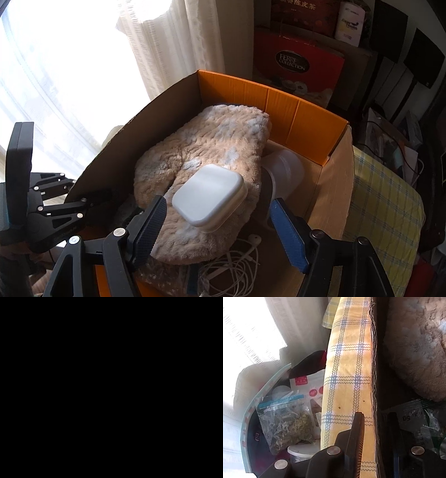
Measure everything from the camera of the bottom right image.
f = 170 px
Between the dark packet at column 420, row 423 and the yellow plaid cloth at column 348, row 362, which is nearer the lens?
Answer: dark packet
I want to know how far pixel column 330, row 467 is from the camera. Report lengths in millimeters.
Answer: 68
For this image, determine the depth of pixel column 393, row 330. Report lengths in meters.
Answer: 0.165
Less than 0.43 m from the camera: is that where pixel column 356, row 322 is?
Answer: yes
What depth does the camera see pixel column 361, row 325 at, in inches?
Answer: 10.0
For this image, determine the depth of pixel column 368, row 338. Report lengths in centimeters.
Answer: 24.2
